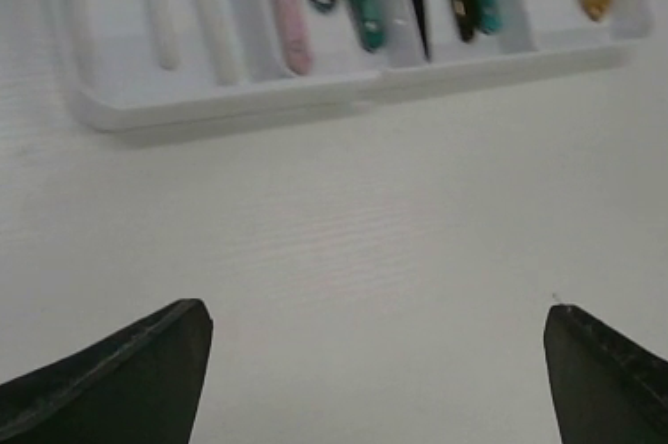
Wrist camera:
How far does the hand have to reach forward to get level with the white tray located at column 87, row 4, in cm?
19.4 centimetres
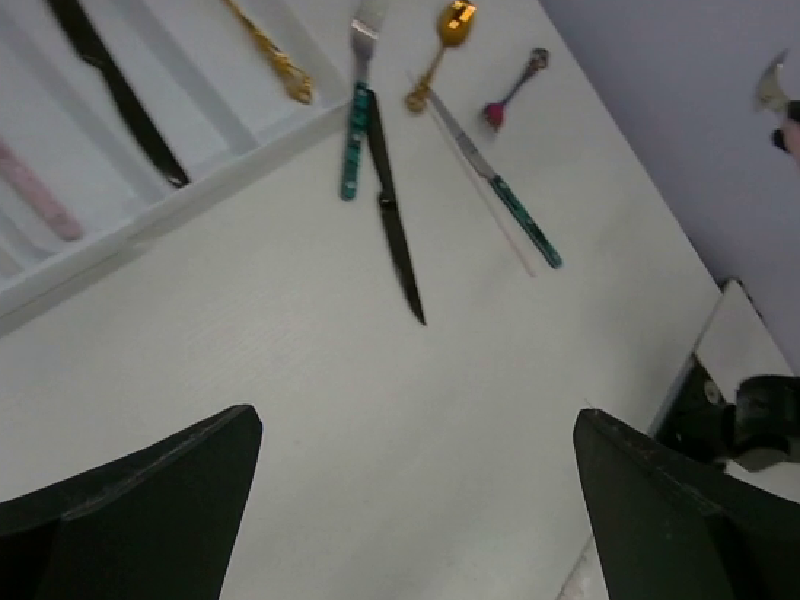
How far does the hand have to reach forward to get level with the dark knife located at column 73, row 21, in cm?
31.9 centimetres
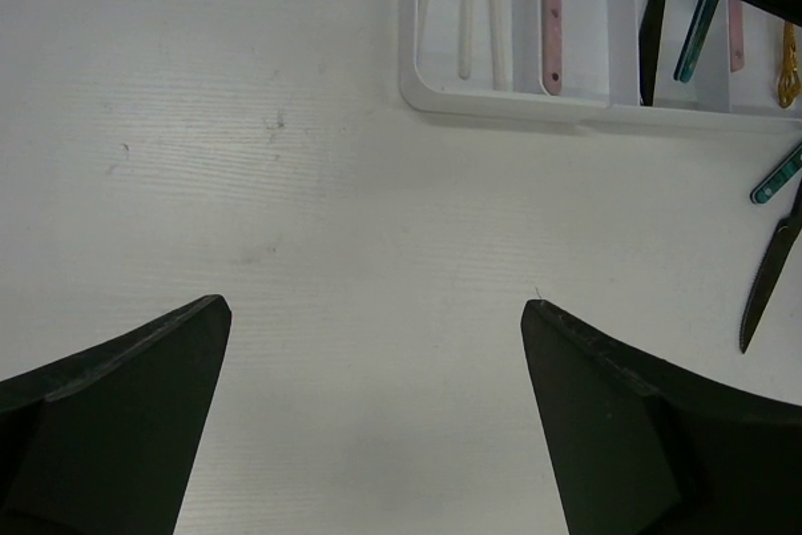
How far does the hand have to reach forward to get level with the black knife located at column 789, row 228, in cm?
20.4 centimetres
